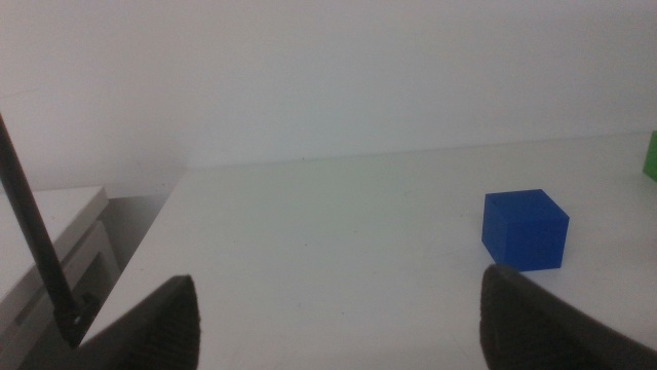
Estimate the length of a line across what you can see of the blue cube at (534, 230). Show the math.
True span ≈ 7.0 cm
Opposite edges: (482, 227), (567, 233)
Span in the image = √((567 - 482)² + (233 - 227)²) = 85 px
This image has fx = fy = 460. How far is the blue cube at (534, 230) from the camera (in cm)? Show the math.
Distance from the camera = focal length · true span / span in the image = 460 · 7.0 / 85 = 37.9 cm
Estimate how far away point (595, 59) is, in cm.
60.0
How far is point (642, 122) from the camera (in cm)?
63.9
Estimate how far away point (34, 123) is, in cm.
63.9
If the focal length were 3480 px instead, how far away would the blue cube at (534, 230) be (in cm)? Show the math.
Distance from the camera = focal length · true span / span in the image = 3480 · 7.0 / 85 = 286.6 cm
